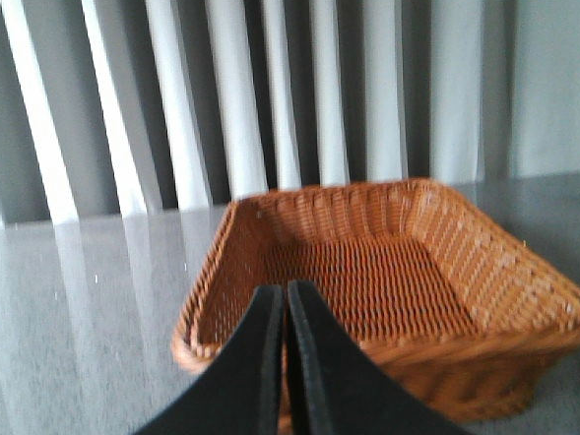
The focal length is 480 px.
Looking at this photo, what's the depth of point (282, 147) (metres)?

0.772

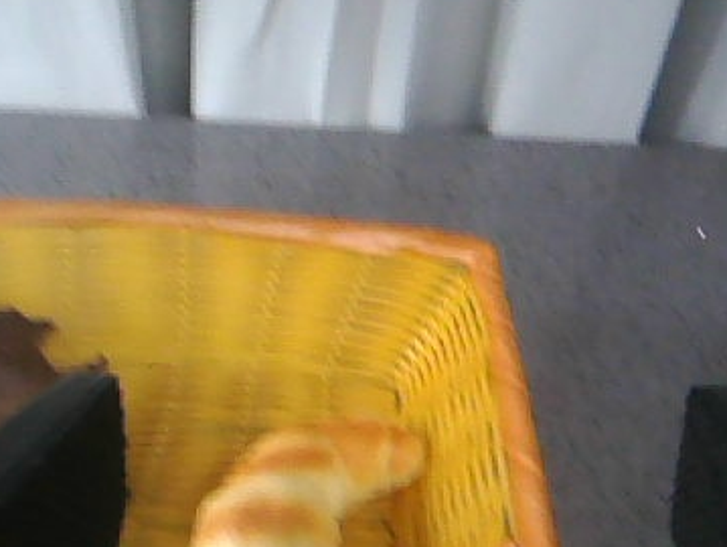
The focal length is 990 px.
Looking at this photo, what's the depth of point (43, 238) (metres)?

0.419

